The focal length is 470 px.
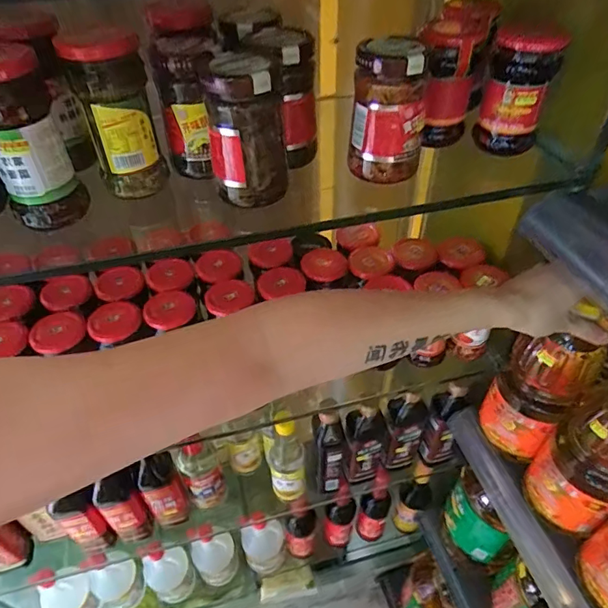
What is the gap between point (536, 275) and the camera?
51.7 cm

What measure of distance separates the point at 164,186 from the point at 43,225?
11.4cm

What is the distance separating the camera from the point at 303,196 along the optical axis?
817 mm

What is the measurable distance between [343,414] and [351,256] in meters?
0.281

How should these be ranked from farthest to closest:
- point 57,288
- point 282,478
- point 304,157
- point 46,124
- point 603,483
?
point 282,478
point 57,288
point 603,483
point 304,157
point 46,124

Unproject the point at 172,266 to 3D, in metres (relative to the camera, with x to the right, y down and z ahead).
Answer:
(-0.187, -0.053, 0.665)

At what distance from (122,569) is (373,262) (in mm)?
835

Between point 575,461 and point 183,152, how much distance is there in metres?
0.577

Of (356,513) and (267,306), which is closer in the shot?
(267,306)

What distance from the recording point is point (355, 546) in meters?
1.195

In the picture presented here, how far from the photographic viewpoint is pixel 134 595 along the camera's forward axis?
103.6 centimetres

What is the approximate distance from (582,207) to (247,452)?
2.166ft

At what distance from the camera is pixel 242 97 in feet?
1.214

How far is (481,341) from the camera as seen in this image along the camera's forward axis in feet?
2.229

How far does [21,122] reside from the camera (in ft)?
1.149

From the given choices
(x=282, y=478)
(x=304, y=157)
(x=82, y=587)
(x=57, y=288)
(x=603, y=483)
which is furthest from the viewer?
(x=82, y=587)

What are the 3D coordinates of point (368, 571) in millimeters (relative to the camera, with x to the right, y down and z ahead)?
(189, 783, 1360)

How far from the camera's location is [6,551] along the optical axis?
0.761m

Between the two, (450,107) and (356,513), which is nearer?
(450,107)

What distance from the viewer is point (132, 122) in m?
0.411

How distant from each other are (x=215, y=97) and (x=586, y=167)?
0.374m

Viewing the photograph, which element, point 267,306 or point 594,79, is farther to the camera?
point 594,79

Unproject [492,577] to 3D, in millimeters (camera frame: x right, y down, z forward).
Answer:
(364, 528, 900)
